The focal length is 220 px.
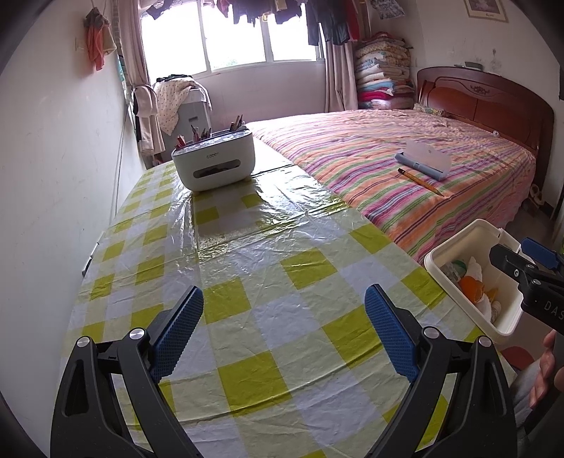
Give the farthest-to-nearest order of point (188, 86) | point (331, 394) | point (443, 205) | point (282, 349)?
1. point (188, 86)
2. point (443, 205)
3. point (282, 349)
4. point (331, 394)

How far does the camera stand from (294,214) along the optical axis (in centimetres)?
38.0

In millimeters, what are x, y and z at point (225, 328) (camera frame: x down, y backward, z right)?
(107, -215, -63)

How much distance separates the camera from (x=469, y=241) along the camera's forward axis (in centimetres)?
28.0

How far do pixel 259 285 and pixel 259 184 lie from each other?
0.987 feet

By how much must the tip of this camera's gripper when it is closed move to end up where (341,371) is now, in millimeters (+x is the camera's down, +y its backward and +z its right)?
(92, -32, 53)

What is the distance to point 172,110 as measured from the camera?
155.6 cm

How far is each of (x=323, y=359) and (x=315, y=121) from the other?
1202mm

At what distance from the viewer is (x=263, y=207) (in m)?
0.413

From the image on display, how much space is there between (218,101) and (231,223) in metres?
2.438

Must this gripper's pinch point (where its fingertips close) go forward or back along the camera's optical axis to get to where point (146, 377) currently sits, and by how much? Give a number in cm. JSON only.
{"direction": "back", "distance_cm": 8.8}

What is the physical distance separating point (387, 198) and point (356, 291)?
0.769 ft

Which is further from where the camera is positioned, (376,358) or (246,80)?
(246,80)

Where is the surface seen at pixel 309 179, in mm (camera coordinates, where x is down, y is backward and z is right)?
(-121, -493, 61)

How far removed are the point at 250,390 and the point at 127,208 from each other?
619mm

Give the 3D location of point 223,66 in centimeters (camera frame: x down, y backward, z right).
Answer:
(-198.6, -197.7, -72.0)

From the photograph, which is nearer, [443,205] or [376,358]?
[376,358]

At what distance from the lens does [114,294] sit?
0.265m

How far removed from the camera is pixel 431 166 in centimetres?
44.0

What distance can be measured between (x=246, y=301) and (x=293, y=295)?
5.6 centimetres

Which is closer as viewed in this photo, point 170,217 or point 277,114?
point 170,217

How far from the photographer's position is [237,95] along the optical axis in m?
2.202

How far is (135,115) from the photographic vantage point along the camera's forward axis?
1.097 m

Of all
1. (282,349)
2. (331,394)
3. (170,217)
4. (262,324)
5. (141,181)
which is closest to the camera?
(331,394)

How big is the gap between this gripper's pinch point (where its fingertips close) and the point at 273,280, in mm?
138

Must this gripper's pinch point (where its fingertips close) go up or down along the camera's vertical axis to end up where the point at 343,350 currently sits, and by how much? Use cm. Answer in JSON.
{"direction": "down", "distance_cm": 7.9}

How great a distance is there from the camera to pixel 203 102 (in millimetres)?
1689
